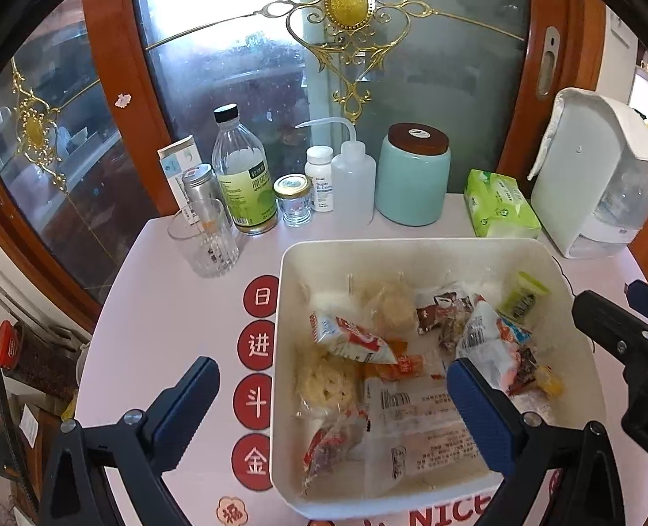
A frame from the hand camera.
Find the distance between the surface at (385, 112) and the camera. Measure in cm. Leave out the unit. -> 37.9
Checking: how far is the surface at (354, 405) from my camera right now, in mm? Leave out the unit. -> 213
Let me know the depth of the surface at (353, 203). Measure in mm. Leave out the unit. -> 377
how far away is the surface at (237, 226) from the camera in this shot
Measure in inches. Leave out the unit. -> 15.8
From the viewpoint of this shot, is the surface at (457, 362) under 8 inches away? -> yes
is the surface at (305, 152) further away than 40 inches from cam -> no
